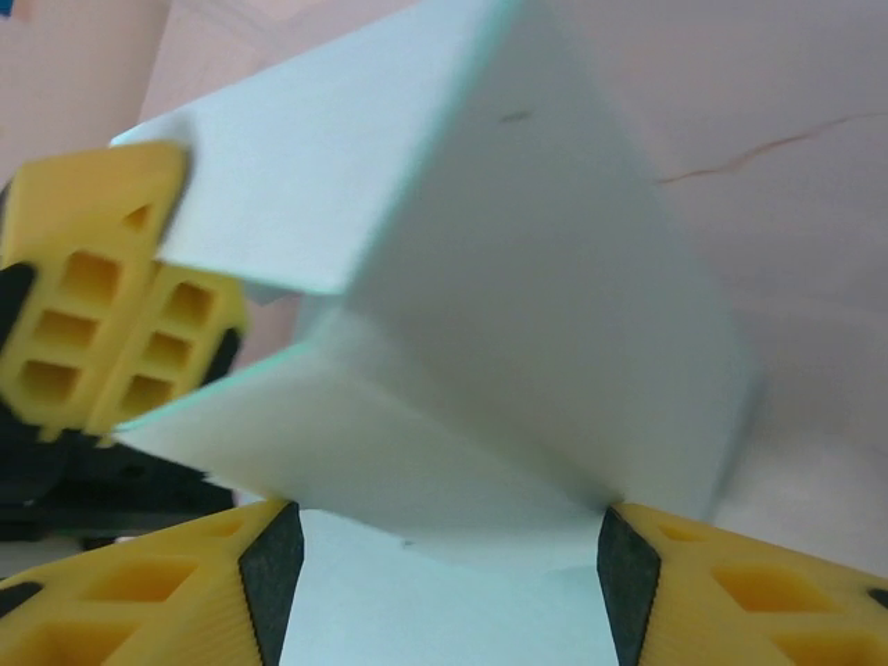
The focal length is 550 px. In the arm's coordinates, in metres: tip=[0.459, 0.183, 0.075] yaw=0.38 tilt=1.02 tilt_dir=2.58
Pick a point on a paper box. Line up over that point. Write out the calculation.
Paper box: pixel (555, 278)
Going straight down, the gripper lands at: (449, 528)
Error right in the image ≈ 0.036 m
Error up in the image ≈ 0.030 m
Image right, in the arm's axes = (cos(yaw), sin(yaw)) = (cos(0.38), sin(0.38)) = (0.929, 0.371)
Image up, in the arm's axes = (-sin(yaw), cos(yaw)) = (-0.371, 0.929)
Move = error right × image right + error up × image up = 0.036 × (0.929, 0.371) + 0.030 × (-0.371, 0.929) = (0.022, 0.041) m
Goal = tip + move = (0.459, 0.183) + (0.022, 0.041) = (0.481, 0.224) m
Distance to move = √(0.022² + 0.041²) = 0.047 m
Lined up before the move (within 0.02 m)? 0.047 ≥ 0.02, so no
